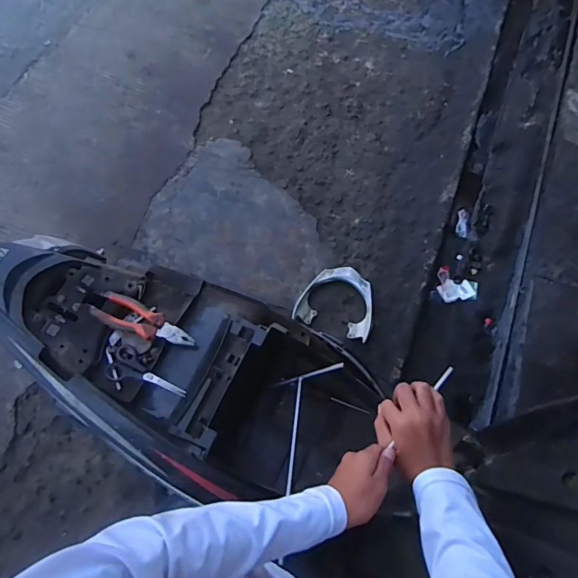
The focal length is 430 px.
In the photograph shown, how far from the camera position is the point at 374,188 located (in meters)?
1.650

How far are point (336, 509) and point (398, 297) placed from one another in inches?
43.41

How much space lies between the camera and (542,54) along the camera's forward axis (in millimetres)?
1823

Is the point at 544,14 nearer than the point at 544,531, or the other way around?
the point at 544,531

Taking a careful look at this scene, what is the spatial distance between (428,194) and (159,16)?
158.2 centimetres

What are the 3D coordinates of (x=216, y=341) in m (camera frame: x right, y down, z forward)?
(-0.126, 0.091, 0.739)

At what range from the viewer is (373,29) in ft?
6.389

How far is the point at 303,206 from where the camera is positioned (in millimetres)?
1638

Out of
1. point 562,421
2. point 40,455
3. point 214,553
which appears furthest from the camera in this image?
point 40,455

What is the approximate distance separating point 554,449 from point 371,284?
996mm

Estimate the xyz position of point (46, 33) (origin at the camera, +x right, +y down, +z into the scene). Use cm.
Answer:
(-116.3, -122.4, 205.3)

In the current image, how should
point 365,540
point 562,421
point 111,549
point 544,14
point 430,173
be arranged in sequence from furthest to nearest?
point 544,14 > point 430,173 > point 365,540 > point 562,421 > point 111,549

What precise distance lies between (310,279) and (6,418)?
1075 mm

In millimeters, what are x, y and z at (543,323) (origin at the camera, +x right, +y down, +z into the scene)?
(819, 111, 1377)

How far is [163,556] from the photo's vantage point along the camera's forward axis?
0.387m

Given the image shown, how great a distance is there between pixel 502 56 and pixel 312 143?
3.034ft

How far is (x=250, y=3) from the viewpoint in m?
2.061

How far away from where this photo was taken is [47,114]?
1.863 metres

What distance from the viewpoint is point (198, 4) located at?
211.2 cm

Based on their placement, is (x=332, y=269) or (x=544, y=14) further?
(x=544, y=14)

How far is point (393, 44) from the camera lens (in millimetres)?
1908

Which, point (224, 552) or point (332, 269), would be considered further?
point (332, 269)

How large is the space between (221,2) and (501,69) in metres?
1.346
